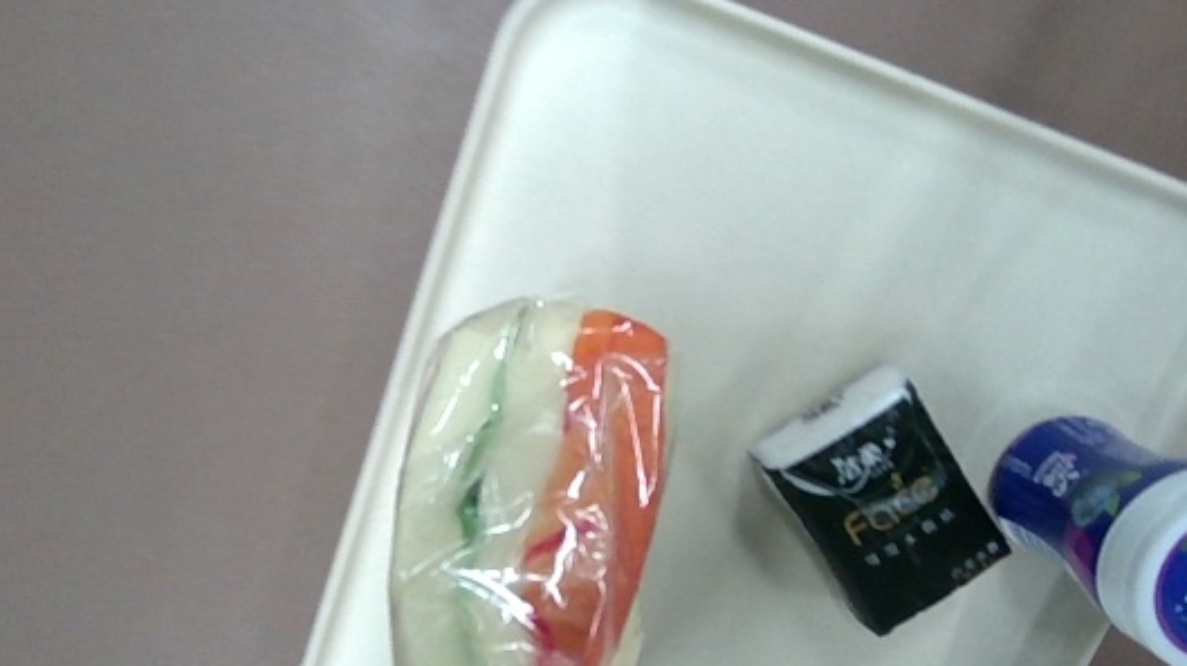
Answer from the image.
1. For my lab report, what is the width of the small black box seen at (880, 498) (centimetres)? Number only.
5.1
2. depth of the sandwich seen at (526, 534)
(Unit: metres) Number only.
0.131
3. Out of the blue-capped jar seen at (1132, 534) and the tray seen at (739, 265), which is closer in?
blue-capped jar
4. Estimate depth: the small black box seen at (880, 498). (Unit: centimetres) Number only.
27.0
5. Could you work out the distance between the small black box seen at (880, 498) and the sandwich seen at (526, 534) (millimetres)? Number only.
173
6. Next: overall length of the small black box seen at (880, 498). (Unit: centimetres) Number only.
7.4
